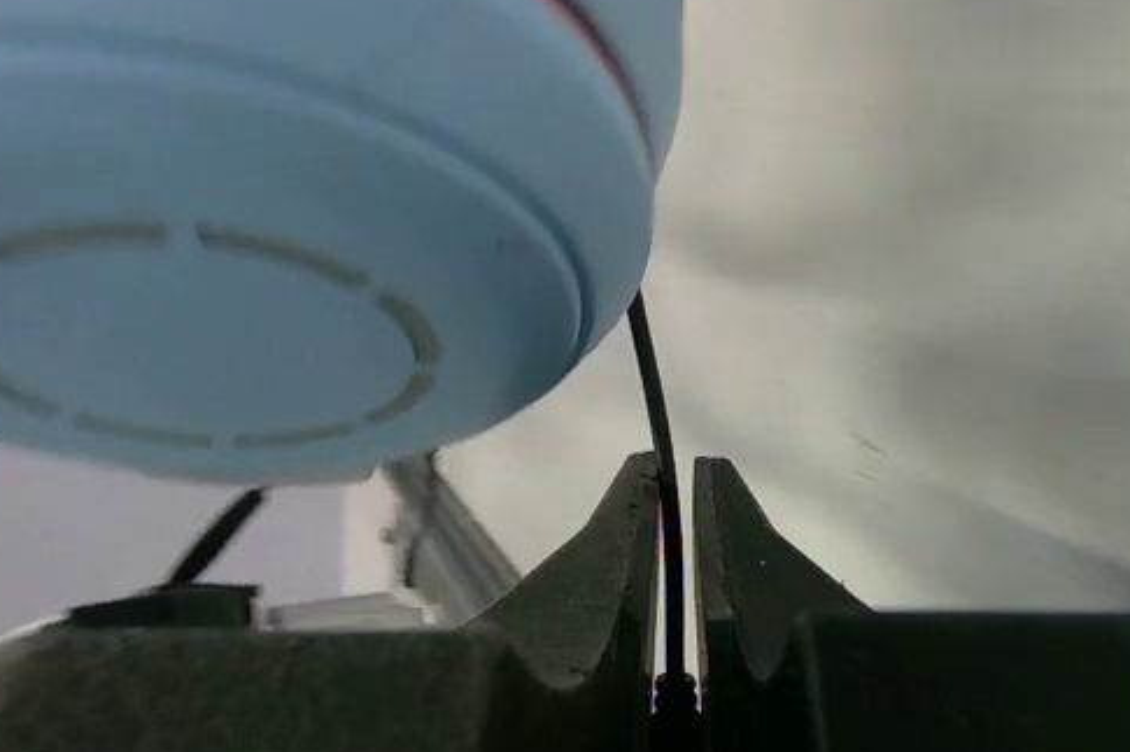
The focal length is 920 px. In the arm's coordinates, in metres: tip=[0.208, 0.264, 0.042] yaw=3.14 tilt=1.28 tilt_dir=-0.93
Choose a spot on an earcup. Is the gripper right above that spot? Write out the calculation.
Earcup: pixel (304, 59)
Where the gripper would land: (936, 468)
Gap right in the picture ≈ 0.072 m, ignoring height (the point only appears left of the landing spot because of the viewpoint)
Gap up in the picture ≈ 0.039 m
Picture right, in the arm's axes = (cos(yaw), sin(yaw)) = (cos(3.14), sin(3.14)) = (-1.000, 0.002)
Picture up, in the arm's axes = (-sin(yaw), cos(yaw)) = (-0.002, -1.000)
Move = gap right * picture right + gap up * picture up = 0.072 * (-1.000, 0.002) + 0.039 * (-0.002, -1.000) = (-0.072, -0.039) m
Target = tip + move = (0.208, 0.264) + (-0.072, -0.039) = (0.136, 0.225) m
Distance to move = sqrt((-0.072)^2 + (-0.039)^2) = 0.082 m
Lined up (within 0.02 m)? 0.082 >= 0.02, so no
